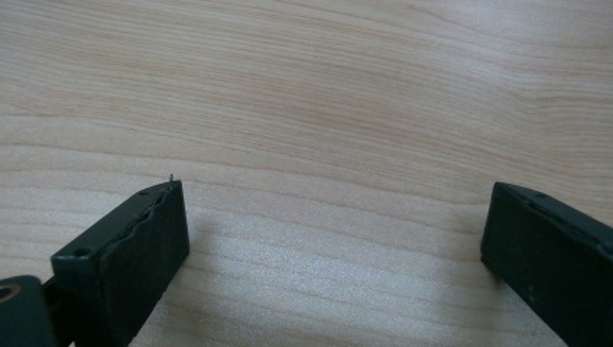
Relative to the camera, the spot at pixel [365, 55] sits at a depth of 13.6 cm.
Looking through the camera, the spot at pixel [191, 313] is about 9.0 cm away.
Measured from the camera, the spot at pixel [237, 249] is 9.9 cm away.
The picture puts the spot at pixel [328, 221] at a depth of 10.3 cm.
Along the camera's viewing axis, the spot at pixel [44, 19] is 14.7 cm out.
